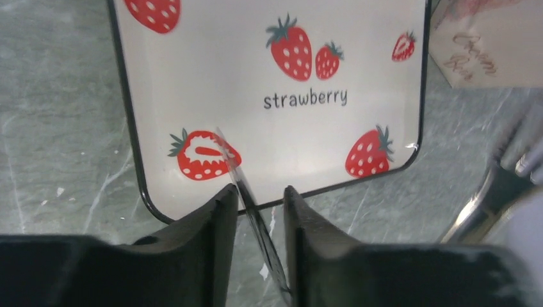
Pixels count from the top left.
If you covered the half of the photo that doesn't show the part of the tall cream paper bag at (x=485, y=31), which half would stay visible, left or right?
Right
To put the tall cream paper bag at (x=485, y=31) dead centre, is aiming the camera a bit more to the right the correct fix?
Yes
